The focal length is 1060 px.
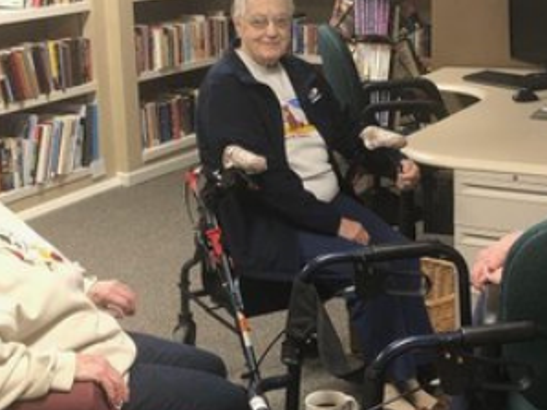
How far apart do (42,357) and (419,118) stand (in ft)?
9.41

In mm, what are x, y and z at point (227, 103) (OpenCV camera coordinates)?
(-123, -276, 2912)

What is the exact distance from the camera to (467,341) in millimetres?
1758

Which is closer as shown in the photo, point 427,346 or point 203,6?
point 427,346

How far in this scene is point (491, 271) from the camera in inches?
87.8

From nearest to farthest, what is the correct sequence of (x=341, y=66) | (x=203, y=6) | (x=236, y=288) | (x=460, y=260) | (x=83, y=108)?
(x=460, y=260), (x=236, y=288), (x=341, y=66), (x=83, y=108), (x=203, y=6)

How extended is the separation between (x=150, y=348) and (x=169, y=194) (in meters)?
3.10

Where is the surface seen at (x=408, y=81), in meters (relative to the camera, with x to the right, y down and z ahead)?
(0.54, -0.50, 4.24)

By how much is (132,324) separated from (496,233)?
1390mm

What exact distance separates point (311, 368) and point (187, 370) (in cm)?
117

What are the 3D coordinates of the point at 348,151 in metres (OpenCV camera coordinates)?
(0.23, -0.17, 3.28)

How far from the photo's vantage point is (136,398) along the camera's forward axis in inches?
82.5

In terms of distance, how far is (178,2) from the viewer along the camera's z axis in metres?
6.27

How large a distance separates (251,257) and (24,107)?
2.49m

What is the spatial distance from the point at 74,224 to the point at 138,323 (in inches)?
51.6

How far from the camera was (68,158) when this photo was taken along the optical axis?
525 centimetres

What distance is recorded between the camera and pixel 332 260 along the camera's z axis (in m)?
2.23

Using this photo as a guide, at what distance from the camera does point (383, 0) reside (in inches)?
201

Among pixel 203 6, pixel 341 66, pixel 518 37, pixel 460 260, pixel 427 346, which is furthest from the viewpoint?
pixel 203 6

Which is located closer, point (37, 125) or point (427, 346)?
point (427, 346)

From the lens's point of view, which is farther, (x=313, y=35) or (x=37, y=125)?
(x=313, y=35)

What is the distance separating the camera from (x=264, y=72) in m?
3.12

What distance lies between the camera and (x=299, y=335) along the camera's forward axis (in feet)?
7.54
